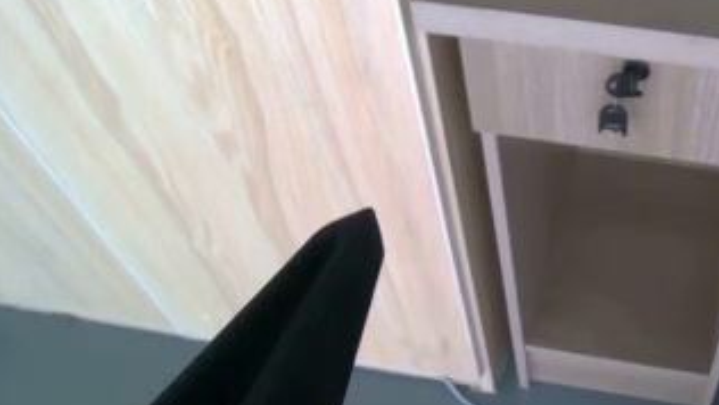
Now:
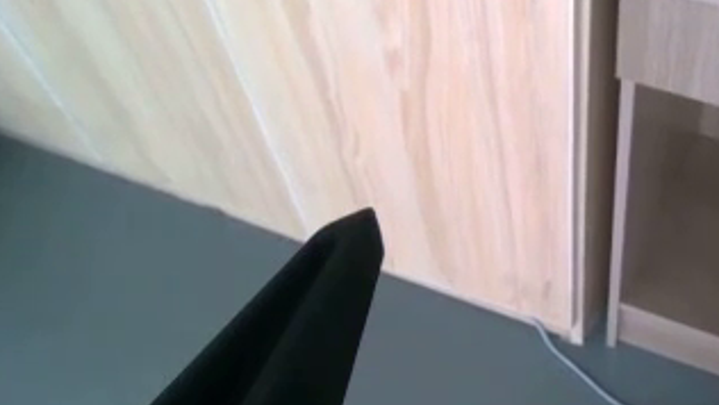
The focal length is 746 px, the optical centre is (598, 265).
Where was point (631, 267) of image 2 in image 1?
[529, 309]
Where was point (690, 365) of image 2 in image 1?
[608, 392]
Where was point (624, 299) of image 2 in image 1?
[528, 341]
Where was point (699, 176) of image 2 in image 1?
[586, 196]
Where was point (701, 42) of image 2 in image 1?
[556, 86]
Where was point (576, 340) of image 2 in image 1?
[487, 388]
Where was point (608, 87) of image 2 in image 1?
[468, 141]
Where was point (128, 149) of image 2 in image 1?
out of view
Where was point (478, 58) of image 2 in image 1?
[320, 130]
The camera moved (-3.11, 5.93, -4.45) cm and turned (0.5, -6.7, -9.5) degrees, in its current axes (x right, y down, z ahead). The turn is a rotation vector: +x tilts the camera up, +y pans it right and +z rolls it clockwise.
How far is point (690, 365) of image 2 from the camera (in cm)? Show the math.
Same point in image 1: (608, 392)
Lens distortion: small
Without the rotation = (608, 392) rotated by (-0.5, 6.7, 9.5) degrees = (674, 407)
Parallax in y = 407 - 365 = 42 px
Pixels from centre = 407 - 265 = 142 px
Depth = (focal length · move down - pixels from centre · move ahead) / parallax = (746 · 5.93 - 142 · (-4.45)) / 42 = (4423.78 - (-631.9)) / 42 = 5055.68 / 42 = 120.4 cm
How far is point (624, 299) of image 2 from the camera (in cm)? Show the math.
Same point in image 1: (528, 341)
Lens distortion: small
Without the rotation = (528, 341) rotated by (-0.5, 6.7, 9.5) degrees = (603, 342)
Parallax in y = 342 - 299 = 43 px
Pixels from centre = 342 - 265 = 77 px
Depth = (focal length · move down - pixels from centre · move ahead) / parallax = (746 · 5.93 - 77 · (-4.45)) / 43 = (4423.78 - (-342.65)) / 43 = 4766.43 / 43 = 110.8 cm
